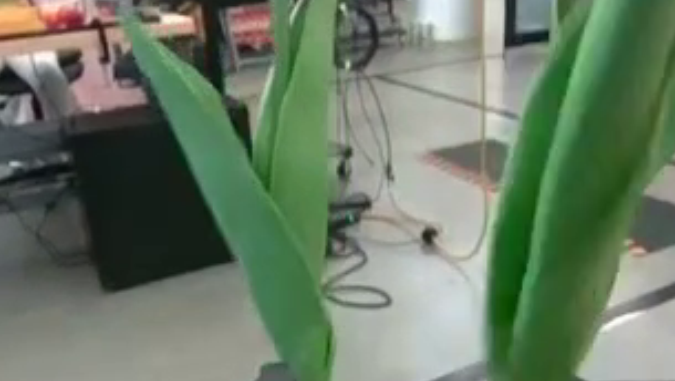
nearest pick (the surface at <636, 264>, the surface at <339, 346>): The surface at <339, 346>
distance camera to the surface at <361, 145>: 378 centimetres
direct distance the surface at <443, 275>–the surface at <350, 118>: 176 centimetres
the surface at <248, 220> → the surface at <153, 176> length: 236 centimetres
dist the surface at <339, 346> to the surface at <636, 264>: 113 centimetres
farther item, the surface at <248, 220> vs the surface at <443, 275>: The surface at <443, 275>
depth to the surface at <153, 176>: 244 centimetres
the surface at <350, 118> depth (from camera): 407 centimetres
